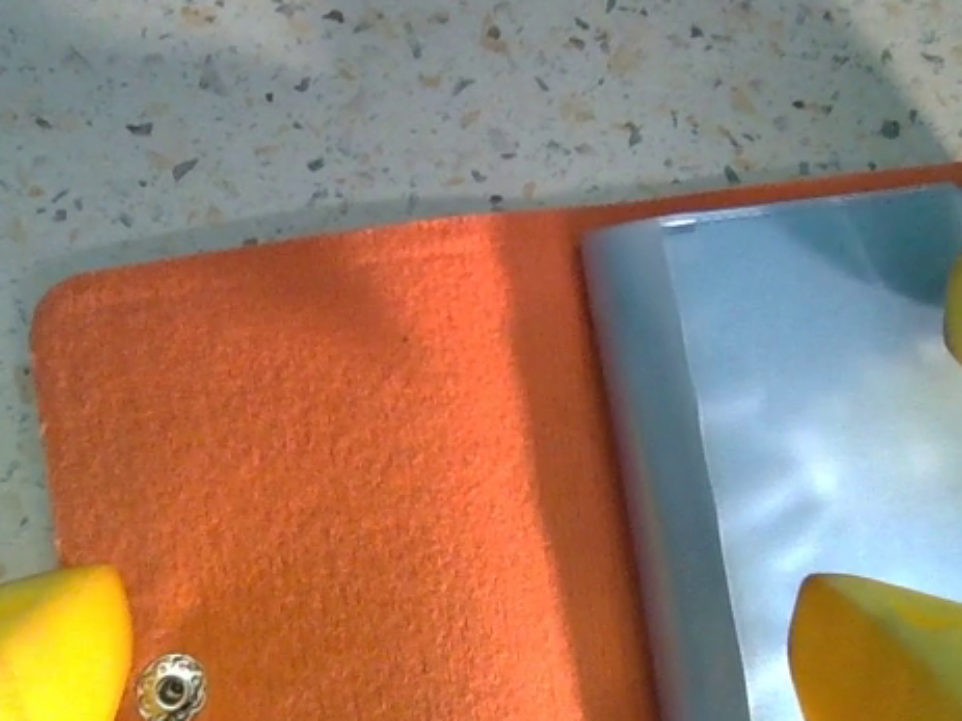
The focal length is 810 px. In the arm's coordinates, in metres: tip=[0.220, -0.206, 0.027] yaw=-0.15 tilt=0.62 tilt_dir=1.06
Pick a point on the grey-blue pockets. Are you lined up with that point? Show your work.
Grey-blue pockets: pixel (821, 424)
Going straight down, the gripper lands at: (435, 592)
Gap right in the picture ≈ 0.057 m
Gap up in the picture ≈ 0.022 m
Picture right, in the arm's axes = (cos(yaw), sin(yaw)) = (cos(-0.15), sin(-0.15)) = (0.989, -0.149)
Picture up, in the arm's axes = (-sin(yaw), cos(yaw)) = (0.149, 0.989)
Move = gap right · picture right + gap up · picture up = 0.057 · (0.989, -0.149) + 0.022 · (0.149, 0.989) = (0.060, 0.013) m
Target = tip + move = (0.220, -0.206) + (0.060, 0.013) = (0.280, -0.193) m
Distance to move = √(0.060² + 0.013²) = 0.061 m
Lined up (within 0.02 m)? 0.061 ≥ 0.02, so no
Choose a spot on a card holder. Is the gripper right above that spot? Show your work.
Card holder: pixel (341, 464)
Going straight down, the gripper lands at: (435, 592)
Gap right in the picture ≈ -0.013 m
Gap up in the picture ≈ 0.017 m
Picture right, in the arm's axes = (cos(yaw), sin(yaw)) = (cos(-0.15), sin(-0.15)) = (0.989, -0.149)
Picture up, in the arm's axes = (-sin(yaw), cos(yaw)) = (0.149, 0.989)
Move = gap right · picture right + gap up · picture up = -0.013 · (0.989, -0.149) + 0.017 · (0.149, 0.989) = (-0.010, 0.019) m
Target = tip + move = (0.220, -0.206) + (-0.010, 0.019) = (0.210, -0.187) m
Distance to move = √((-0.010)² + 0.019²) = 0.021 m
Lined up (within 0.02 m)? 0.021 ≥ 0.02, so no
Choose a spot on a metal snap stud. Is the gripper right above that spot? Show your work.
Metal snap stud: pixel (169, 690)
Going straight down, the gripper lands at: (435, 592)
Gap right in the picture ≈ -0.033 m
Gap up in the picture ≈ -0.010 m
Picture right, in the arm's axes = (cos(yaw), sin(yaw)) = (cos(-0.15), sin(-0.15)) = (0.989, -0.149)
Picture up, in the arm's axes = (-sin(yaw), cos(yaw)) = (0.149, 0.989)
Move = gap right · picture right + gap up · picture up = -0.033 · (0.989, -0.149) + (-0.010) · (0.149, 0.989) = (-0.034, -0.005) m
Target = tip + move = (0.220, -0.206) + (-0.034, -0.005) = (0.186, -0.211) m
Distance to move = √((-0.034)² + (-0.005)²) = 0.034 m
Lined up (within 0.02 m)? 0.034 ≥ 0.02, so no
